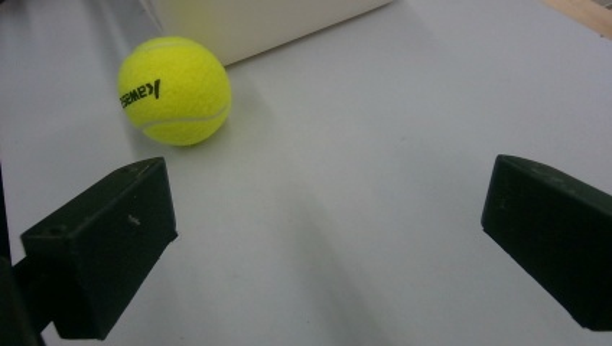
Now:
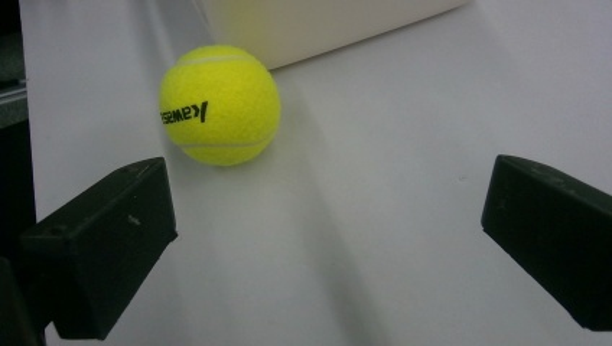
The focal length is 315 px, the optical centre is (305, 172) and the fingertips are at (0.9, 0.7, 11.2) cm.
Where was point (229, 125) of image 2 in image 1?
[181, 99]
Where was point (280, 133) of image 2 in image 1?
[235, 115]
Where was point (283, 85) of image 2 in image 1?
[236, 78]
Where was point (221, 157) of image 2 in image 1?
[178, 133]
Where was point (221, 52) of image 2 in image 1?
[170, 40]
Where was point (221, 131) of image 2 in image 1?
[175, 105]
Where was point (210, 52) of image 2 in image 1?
[160, 41]
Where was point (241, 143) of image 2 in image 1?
[195, 117]
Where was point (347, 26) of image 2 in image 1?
[287, 22]
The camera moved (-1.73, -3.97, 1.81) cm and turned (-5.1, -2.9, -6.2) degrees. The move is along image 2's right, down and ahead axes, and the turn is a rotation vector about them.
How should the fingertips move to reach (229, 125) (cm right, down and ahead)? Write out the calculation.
Same point in image 1: (181, 99)
Lens distortion: small
Without the rotation = (181, 99) rotated by (5.1, 2.9, 6.2) degrees = (206, 58)
Parallax in y = 58 - 125 = -67 px
Pixels from centre = 58 - 172 = -114 px
Depth = (focal length * move down - pixels from centre * move ahead) / parallax = (315 * (-3.97) - (-114) * 1.81) / (-67) = (-1250.55 - (-206.34)) / (-67) = -1044.21 / (-67) = 15.6 cm
Right of the camera = (x - centre x) * depth / focal length = (229 - 305) * 15.6 / 315 = -3.8 cm
Down from the camera = (y - centre y) * depth / focal length = (125 - 172) * 15.6 / 315 = -2.3 cm
Offset = (right, down, depth) - fingertips = (-3.8, -2.3, 15.6) - (0.9, 0.7, 11.2) = (-4.7, -3.0, 4.4) cm
Would closing now pinch that exact spot? no
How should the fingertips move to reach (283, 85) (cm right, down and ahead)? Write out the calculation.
Same point in image 1: (236, 78)
Lens distortion: small
Without the rotation = (236, 78) rotated by (5.1, 2.9, 6.2) degrees = (263, 41)
Parallax in y = 41 - 85 = -44 px
Pixels from centre = 41 - 172 = -131 px
Depth = (focal length * move down - pixels from centre * move ahead) / parallax = (315 * (-3.97) - (-131) * 1.81) / (-44) = (-1250.55 - (-237.11)) / (-44) = -1013.44 / (-44) = 23.0 cm
Right of the camera = (x - centre x) * depth / focal length = (283 - 305) * 23.0 / 315 = -1.6 cm
Down from the camera = (y - centre y) * depth / focal length = (85 - 172) * 23.0 / 315 = -6.4 cm
Offset = (right, down, depth) - fingertips = (-1.6, -6.4, 23.0) - (0.9, 0.7, 11.2) = (-2.5, -7.1, 11.8) cm
Would closing now pinch that exact spot? no
